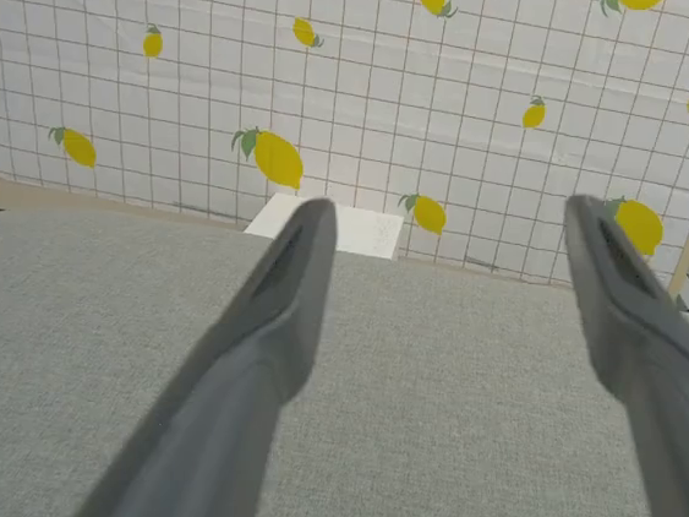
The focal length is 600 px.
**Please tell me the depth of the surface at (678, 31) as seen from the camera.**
733 millimeters or so.

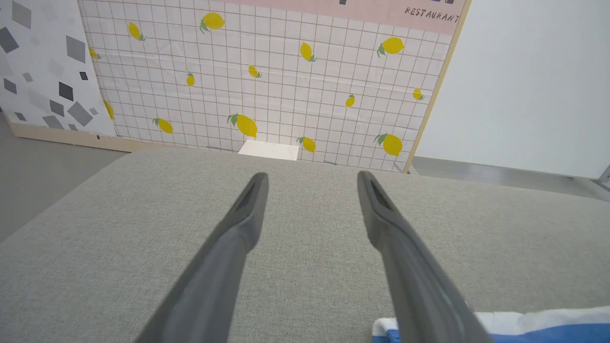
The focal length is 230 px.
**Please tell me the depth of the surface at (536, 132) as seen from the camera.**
1044 millimeters or so.

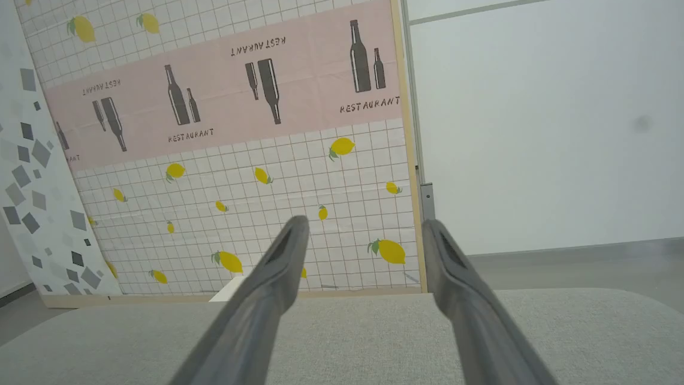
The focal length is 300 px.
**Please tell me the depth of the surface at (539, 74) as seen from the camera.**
867 millimeters or so.

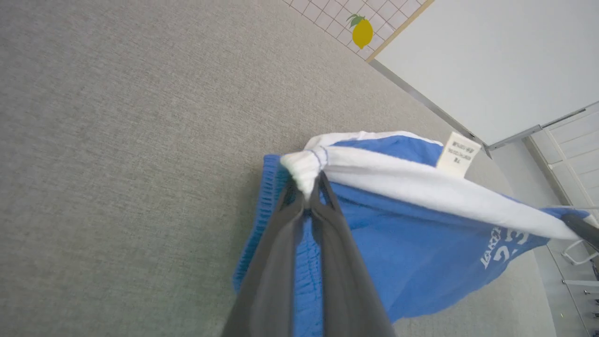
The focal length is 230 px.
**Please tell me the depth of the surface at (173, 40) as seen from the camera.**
184 millimeters or so.

